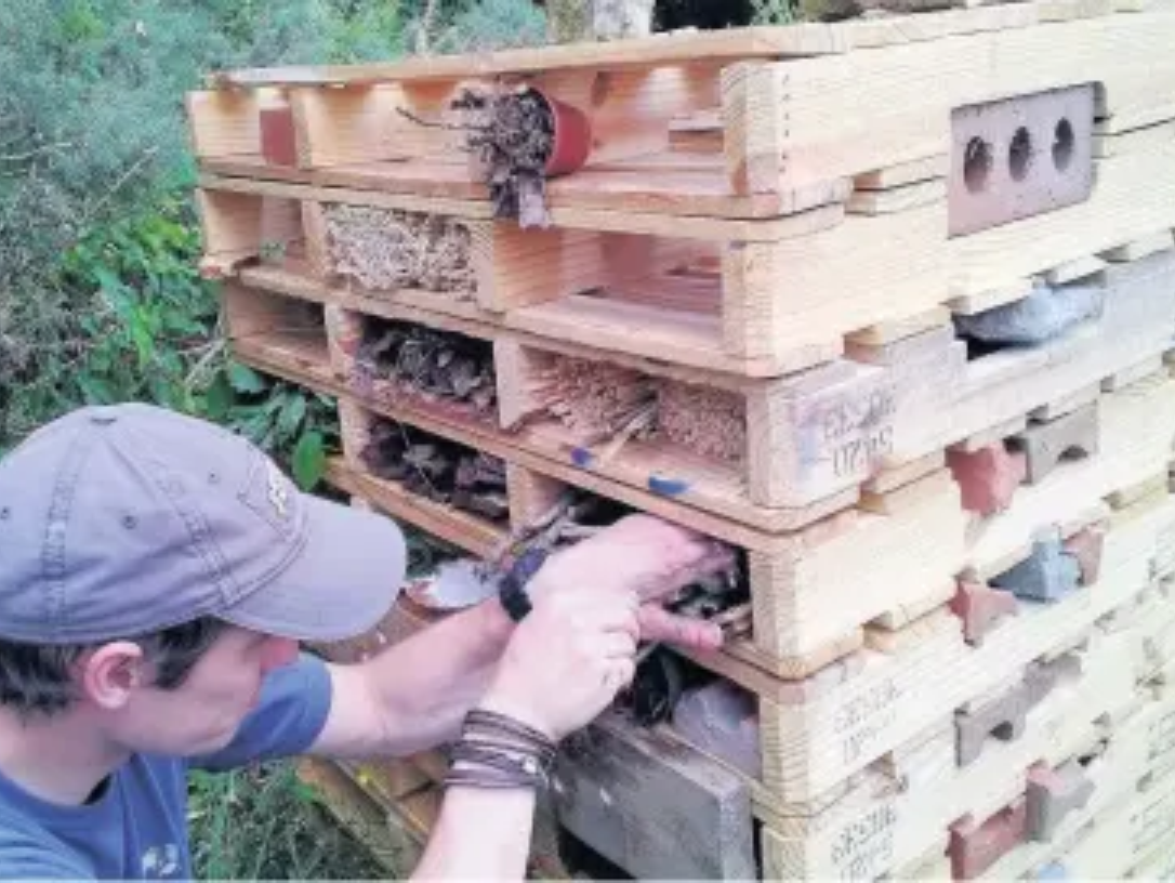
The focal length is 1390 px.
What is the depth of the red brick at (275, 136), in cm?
300.1
